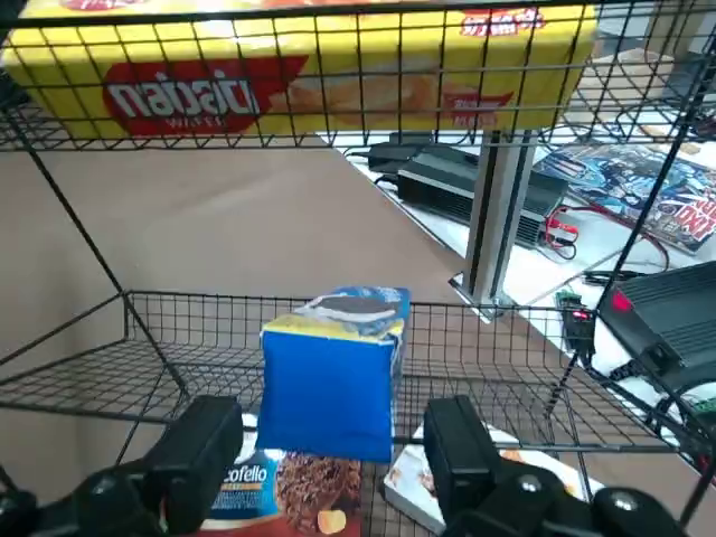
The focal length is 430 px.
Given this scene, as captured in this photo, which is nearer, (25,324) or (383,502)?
(383,502)

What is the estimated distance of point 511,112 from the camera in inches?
5.83

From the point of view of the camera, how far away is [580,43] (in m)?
0.126

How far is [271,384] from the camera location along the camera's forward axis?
0.590 feet

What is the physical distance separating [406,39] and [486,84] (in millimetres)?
30

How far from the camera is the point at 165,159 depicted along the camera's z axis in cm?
89.5

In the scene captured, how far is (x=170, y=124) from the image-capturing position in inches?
6.53

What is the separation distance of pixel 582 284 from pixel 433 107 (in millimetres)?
522

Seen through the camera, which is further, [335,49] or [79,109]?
[79,109]

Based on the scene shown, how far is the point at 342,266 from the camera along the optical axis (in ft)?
2.070

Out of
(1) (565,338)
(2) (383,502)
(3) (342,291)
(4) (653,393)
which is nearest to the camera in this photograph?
(3) (342,291)

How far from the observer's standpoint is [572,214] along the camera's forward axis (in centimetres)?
68.2

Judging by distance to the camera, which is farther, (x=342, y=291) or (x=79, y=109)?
(x=342, y=291)

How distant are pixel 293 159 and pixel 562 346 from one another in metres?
0.602

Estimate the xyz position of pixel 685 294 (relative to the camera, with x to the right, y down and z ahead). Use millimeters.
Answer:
(371, 25, 491)

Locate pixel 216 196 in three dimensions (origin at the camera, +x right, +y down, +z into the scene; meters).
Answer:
(-0.264, -0.140, 0.785)

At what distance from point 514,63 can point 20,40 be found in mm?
160

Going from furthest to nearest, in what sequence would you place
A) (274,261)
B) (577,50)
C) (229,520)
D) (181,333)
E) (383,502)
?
1. (274,261)
2. (181,333)
3. (383,502)
4. (229,520)
5. (577,50)

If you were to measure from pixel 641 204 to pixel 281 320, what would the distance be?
0.701 metres

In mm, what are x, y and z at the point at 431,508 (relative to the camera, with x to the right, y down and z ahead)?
(57, 192, 350)

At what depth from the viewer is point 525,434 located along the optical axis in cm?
43.3

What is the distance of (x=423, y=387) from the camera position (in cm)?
47.5

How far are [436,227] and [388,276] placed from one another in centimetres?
13.2
